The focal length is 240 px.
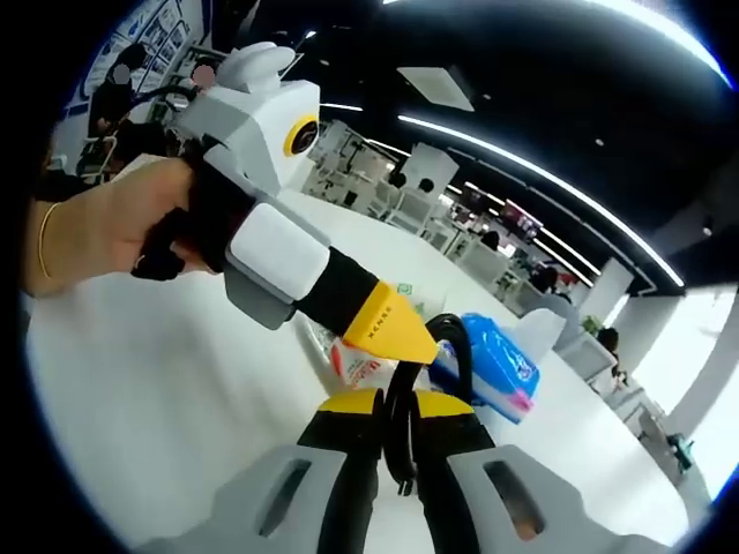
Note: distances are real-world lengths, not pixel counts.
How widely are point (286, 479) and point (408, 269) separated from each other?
0.57 metres

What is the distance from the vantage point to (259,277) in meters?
0.07

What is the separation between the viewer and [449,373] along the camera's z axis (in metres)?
0.24

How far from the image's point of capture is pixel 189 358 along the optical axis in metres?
0.12

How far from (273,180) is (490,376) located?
0.799 ft

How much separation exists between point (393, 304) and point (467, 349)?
0.08m

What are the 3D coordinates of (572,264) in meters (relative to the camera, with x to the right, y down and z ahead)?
(4.022, -0.371, 4.341)

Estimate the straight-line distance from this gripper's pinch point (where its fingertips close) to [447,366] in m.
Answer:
0.12

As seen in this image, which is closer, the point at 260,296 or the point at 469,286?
the point at 260,296

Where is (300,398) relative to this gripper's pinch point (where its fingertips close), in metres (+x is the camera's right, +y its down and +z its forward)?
(-0.078, 0.031, 0.030)

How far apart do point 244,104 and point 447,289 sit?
0.63 meters

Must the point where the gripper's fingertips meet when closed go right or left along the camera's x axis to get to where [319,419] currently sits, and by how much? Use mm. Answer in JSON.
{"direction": "left", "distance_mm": 38}

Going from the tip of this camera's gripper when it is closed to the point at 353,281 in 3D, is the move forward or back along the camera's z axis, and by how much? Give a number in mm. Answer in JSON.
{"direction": "back", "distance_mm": 46}

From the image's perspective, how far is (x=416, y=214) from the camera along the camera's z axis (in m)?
3.07

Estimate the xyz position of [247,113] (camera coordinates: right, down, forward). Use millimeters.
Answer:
(-60, -71, 72)

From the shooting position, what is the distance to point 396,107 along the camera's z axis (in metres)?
4.21

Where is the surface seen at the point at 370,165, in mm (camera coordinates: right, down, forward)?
(-427, -2410, 4674)

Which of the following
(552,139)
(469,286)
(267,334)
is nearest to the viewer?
(267,334)

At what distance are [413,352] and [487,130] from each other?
14.933ft

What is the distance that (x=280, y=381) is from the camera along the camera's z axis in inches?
6.30

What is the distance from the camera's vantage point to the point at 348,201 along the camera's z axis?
176.03 inches

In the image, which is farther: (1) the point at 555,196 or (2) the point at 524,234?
(1) the point at 555,196

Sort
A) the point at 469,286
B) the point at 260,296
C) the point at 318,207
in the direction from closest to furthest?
the point at 260,296
the point at 318,207
the point at 469,286

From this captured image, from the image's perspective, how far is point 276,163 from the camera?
11.0 cm

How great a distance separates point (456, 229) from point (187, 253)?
4018mm

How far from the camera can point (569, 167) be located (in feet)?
9.07

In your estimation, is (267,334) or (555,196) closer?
(267,334)
